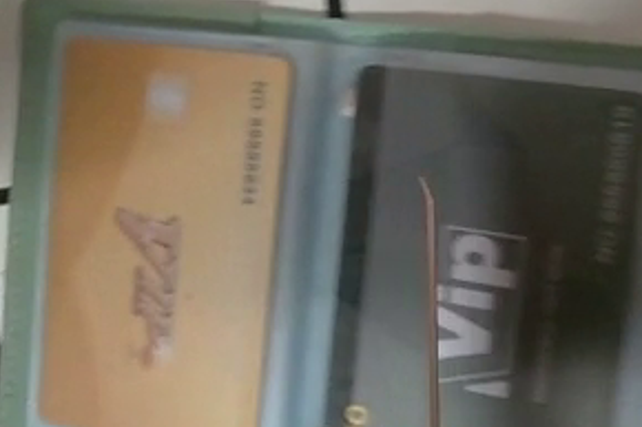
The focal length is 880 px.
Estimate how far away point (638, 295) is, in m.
0.153
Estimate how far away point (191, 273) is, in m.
0.181
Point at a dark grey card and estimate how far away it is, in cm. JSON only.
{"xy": [532, 162], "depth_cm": 15.7}
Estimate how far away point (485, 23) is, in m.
0.166
